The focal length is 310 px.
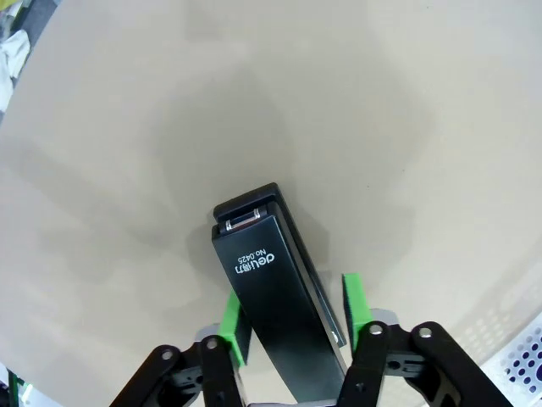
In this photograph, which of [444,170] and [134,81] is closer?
[134,81]

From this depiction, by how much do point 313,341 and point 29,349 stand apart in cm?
27.0

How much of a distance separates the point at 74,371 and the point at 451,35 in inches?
14.39

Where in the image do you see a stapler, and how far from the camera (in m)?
[275, 297], 0.110 m

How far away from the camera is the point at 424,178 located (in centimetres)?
14.5

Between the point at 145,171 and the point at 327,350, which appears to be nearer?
the point at 327,350

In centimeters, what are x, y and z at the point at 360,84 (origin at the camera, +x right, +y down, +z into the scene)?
(3.9, -5.5, 12.6)

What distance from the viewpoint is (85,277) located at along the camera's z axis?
0.541 feet

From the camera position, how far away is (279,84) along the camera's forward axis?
0.413 feet

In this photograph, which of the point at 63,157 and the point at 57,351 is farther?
the point at 57,351

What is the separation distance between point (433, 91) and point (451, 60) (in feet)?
0.066

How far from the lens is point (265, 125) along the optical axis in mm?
133

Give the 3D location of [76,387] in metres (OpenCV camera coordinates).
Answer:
(-0.192, 0.176, 0.222)

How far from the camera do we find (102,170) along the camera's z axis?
138mm

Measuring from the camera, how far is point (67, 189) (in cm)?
14.1

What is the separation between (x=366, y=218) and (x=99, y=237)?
146 millimetres

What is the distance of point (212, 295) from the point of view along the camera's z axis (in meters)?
0.171

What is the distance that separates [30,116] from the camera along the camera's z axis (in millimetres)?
123
